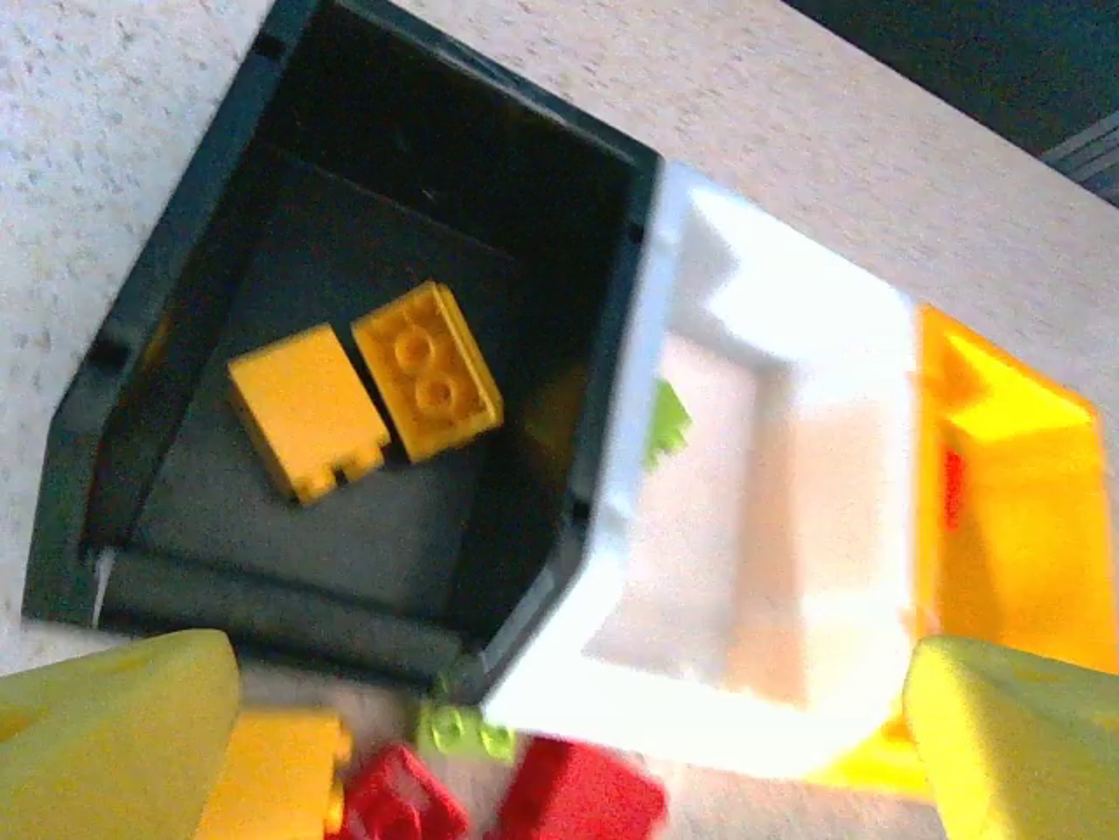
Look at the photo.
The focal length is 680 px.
The longest visible dimension of the yellow brick seen at [417, 345] is 5.2 cm.
To grasp the yellow brick seen at [417, 345], the gripper must open about 3.4 cm.
The camera sees the yellow brick seen at [417, 345] at a depth of 22.6 cm.
